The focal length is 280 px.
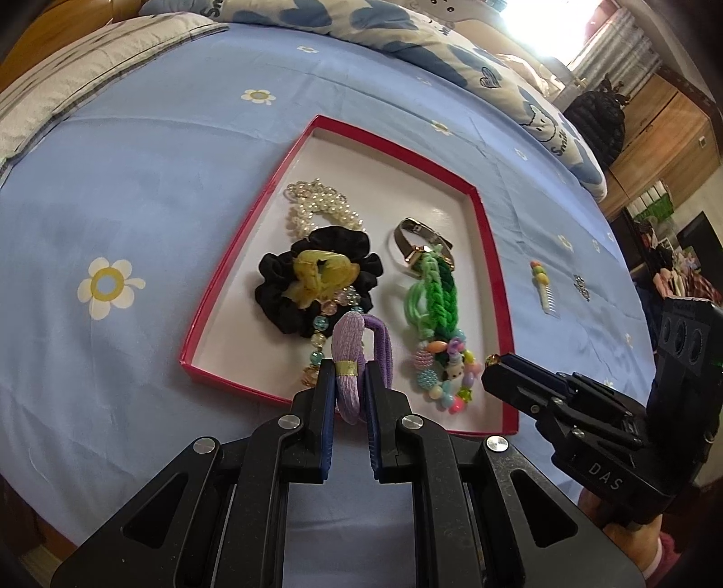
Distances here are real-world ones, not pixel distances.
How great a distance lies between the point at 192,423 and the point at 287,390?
57mm

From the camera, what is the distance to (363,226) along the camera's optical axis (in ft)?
0.76

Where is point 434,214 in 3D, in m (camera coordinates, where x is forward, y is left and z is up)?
(0.281, -0.092, 0.090)

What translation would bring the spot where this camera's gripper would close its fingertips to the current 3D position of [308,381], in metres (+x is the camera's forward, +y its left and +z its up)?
(0.013, 0.021, -0.010)

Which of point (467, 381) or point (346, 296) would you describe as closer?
point (346, 296)

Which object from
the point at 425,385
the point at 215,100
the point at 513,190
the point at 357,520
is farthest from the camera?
the point at 513,190

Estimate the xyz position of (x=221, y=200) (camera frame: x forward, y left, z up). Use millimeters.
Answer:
(191, 99, 75)

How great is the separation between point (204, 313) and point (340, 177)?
0.19 meters

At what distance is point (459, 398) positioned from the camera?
0.18 m

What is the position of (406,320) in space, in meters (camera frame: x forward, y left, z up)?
(0.200, -0.042, -0.016)

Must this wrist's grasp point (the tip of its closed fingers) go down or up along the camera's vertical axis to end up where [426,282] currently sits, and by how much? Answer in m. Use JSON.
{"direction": "up", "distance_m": 0.045}

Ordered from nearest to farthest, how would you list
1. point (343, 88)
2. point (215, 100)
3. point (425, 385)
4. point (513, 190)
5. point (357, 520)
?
1. point (357, 520)
2. point (425, 385)
3. point (215, 100)
4. point (343, 88)
5. point (513, 190)

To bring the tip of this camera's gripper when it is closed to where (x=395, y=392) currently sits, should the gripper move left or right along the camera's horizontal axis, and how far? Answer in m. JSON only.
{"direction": "right", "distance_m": 0.017}

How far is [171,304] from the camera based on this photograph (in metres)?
0.14

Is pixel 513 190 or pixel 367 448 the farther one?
pixel 513 190

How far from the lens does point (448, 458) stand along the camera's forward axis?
0.205 feet

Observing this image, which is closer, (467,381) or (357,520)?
(357,520)

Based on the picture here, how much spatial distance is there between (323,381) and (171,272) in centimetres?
12.2

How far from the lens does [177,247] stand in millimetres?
160

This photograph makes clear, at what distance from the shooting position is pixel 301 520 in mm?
112

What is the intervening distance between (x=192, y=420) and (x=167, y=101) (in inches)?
14.23

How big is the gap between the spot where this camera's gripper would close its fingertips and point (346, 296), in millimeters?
46

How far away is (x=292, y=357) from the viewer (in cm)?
15.7

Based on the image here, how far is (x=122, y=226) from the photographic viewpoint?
149 millimetres

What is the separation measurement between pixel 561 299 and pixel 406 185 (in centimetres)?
27.9

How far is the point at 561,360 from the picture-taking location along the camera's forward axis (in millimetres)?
260

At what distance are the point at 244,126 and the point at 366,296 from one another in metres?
0.23
